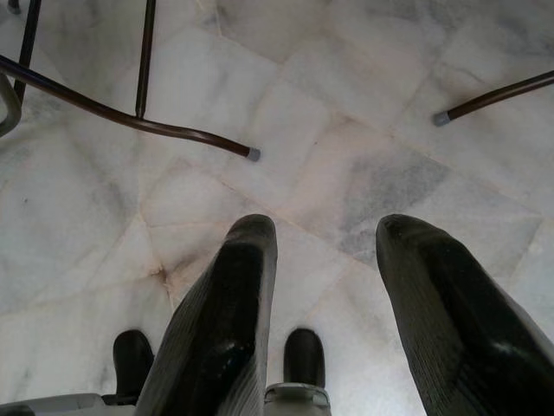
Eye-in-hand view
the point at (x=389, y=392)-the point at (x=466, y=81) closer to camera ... the point at (x=389, y=392)
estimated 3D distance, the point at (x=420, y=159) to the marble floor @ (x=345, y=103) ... 19.4 cm
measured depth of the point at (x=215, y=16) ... 85.5 cm
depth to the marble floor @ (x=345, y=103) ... 74.9 cm
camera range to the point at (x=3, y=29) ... 91.6 cm
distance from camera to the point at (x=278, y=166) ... 72.9 cm
